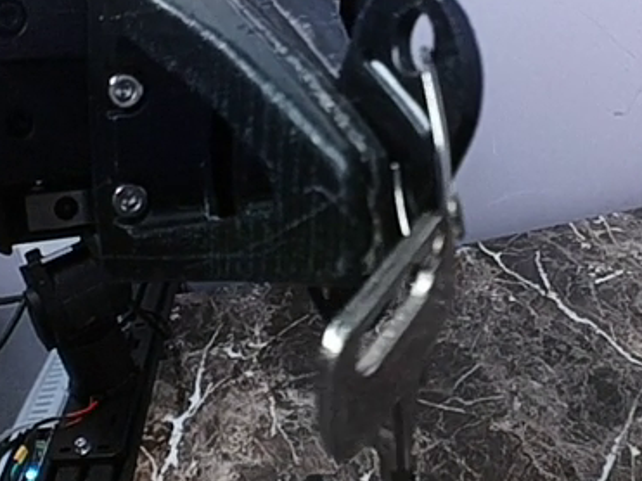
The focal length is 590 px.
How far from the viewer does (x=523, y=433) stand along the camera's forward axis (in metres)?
0.396

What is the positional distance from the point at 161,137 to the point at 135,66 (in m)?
0.014

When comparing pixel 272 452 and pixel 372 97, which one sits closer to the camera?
pixel 372 97

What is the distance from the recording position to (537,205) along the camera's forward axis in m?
0.718

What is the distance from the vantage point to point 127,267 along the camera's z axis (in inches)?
4.44

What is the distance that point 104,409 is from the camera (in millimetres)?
474

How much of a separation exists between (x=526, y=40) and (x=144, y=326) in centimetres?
52.9

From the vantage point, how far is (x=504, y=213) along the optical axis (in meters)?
0.718

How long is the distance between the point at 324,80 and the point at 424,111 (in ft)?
0.062

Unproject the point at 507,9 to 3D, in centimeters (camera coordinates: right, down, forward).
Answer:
(21.1, -26.1, 61.4)

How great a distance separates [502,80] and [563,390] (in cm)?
37.7

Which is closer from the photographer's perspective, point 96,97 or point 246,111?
point 246,111

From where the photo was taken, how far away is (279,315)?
0.595 meters

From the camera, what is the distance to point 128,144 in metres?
0.106

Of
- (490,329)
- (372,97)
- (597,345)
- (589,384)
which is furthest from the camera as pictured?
(490,329)

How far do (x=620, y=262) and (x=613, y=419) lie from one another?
239 millimetres

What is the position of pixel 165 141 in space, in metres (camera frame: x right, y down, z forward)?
(-0.030, -0.018, 0.109)

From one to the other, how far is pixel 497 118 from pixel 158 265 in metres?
0.628

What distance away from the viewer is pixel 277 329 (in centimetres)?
57.3

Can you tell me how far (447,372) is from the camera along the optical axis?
473 millimetres

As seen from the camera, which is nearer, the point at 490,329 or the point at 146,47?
the point at 146,47

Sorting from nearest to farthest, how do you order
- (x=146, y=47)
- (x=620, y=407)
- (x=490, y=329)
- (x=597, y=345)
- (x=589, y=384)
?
(x=146, y=47), (x=620, y=407), (x=589, y=384), (x=597, y=345), (x=490, y=329)

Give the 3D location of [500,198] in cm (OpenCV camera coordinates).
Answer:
(22.2, -5.1, 70.9)
